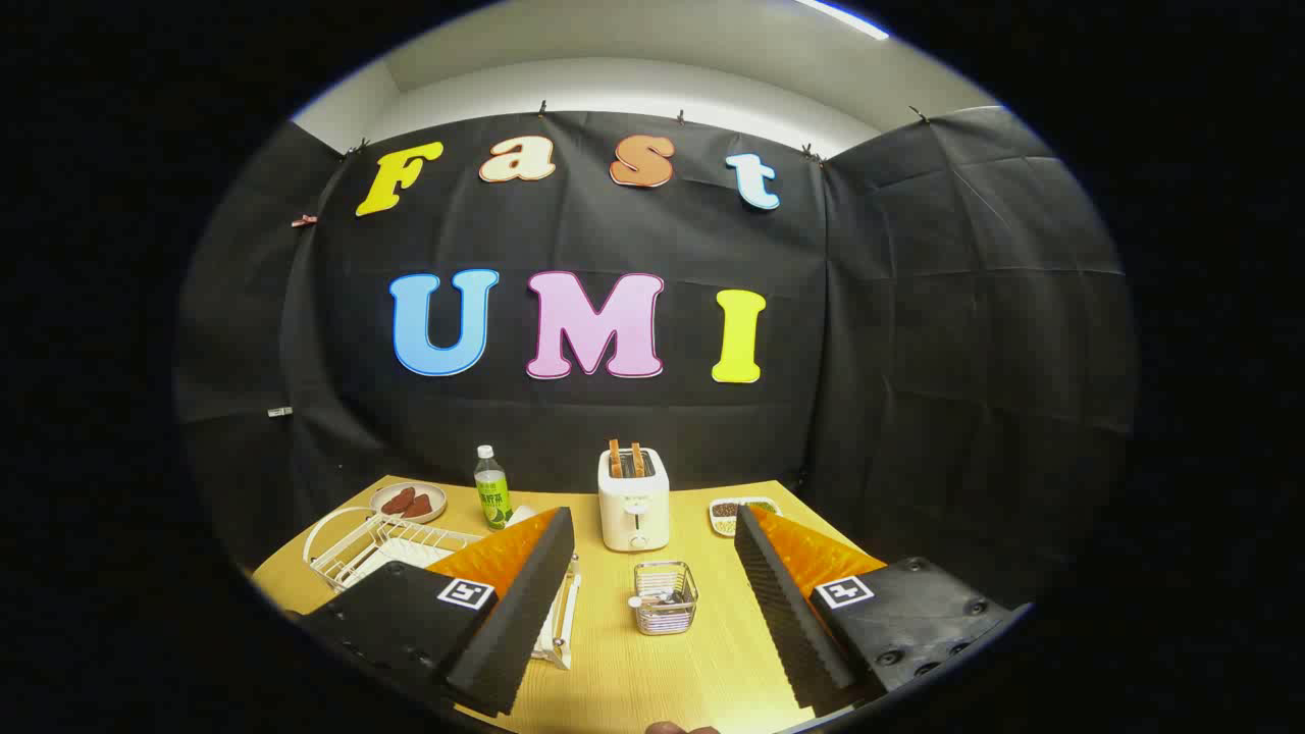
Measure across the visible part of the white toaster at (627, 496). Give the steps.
Actual size ≈ 11.6 cm
Endpoints: (597, 496), (669, 496)
Size in pixels = 669 − 597 = 72 px
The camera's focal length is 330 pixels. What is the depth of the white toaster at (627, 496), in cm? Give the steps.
Distance from the camera = focal length × actual size / size in pixels = 330 × 11.6 / 72 = 53.2 cm
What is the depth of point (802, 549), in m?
0.094
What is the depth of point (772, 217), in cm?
90.6
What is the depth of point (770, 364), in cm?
95.7
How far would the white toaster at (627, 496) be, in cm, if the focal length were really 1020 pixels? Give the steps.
Distance from the camera = focal length × actual size / size in pixels = 1020 × 11.6 / 72 = 164.3 cm
